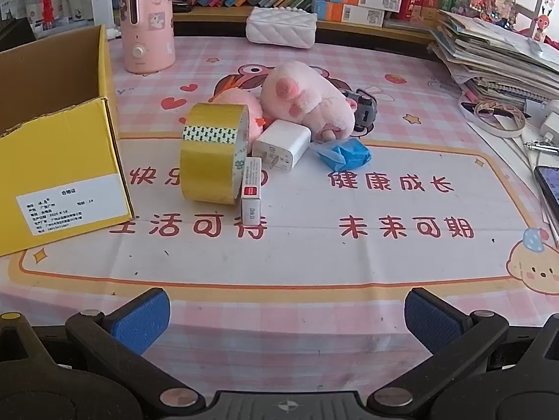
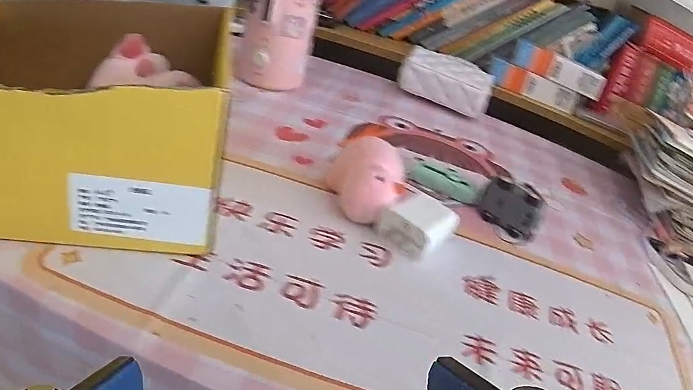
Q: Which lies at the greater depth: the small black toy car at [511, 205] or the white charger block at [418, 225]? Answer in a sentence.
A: Seen from the camera, of the small black toy car at [511, 205] and the white charger block at [418, 225] the further one is the small black toy car.
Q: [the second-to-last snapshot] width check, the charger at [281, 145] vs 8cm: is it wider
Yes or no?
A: No.
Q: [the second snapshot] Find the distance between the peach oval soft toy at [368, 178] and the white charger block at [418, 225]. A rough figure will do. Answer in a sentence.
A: The white charger block at [418, 225] lies at a distance from the peach oval soft toy at [368, 178] of about 5cm.
